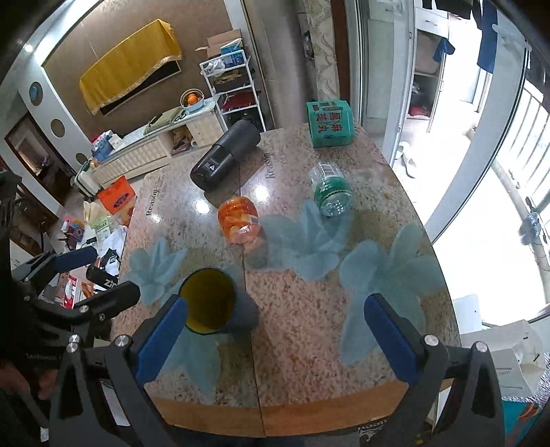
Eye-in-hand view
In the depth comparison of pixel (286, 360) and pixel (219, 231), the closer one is pixel (286, 360).
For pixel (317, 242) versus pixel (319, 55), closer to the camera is pixel (317, 242).
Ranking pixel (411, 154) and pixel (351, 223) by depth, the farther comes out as pixel (411, 154).
